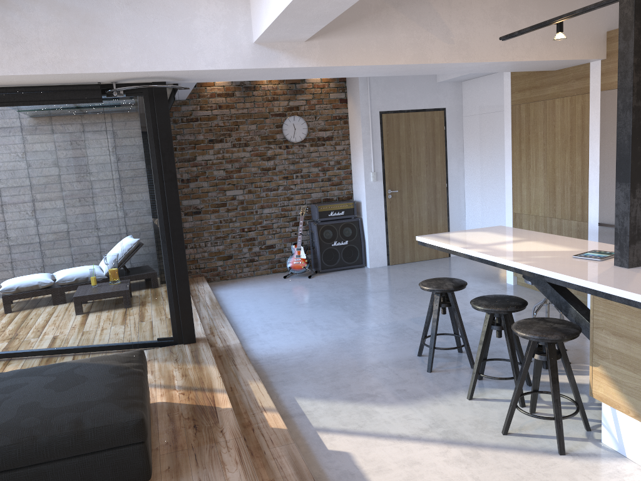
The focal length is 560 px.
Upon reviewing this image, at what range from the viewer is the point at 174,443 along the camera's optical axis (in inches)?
115

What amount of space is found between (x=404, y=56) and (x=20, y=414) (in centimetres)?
339

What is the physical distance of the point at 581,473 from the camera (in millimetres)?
2738

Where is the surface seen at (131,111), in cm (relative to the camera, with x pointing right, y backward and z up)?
(-143, -421, 104)

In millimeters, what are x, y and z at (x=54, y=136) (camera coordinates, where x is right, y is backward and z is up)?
(-2031, -4233, 860)

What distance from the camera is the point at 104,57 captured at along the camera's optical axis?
355 centimetres

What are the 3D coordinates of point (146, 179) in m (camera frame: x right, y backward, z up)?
(-1.35, -4.30, 0.54)

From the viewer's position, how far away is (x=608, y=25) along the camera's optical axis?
15.3ft

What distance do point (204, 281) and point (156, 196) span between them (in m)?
3.05

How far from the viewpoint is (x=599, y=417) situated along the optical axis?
3.26m

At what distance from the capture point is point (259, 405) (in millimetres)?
3517

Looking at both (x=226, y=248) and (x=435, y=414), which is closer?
(x=435, y=414)

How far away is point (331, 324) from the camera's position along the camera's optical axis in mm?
5391

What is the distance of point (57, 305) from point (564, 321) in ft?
12.2

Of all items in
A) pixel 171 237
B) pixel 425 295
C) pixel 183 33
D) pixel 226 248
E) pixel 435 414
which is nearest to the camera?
pixel 435 414

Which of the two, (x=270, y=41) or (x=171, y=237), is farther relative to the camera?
(x=171, y=237)

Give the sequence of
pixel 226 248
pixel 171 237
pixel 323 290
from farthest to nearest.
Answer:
pixel 226 248
pixel 323 290
pixel 171 237

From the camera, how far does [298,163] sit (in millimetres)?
7720

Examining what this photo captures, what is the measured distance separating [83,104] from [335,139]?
13.7 ft

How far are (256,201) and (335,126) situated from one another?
1539 mm

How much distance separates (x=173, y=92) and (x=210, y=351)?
6.75 feet

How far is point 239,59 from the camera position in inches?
150

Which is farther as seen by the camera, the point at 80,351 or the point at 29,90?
the point at 80,351
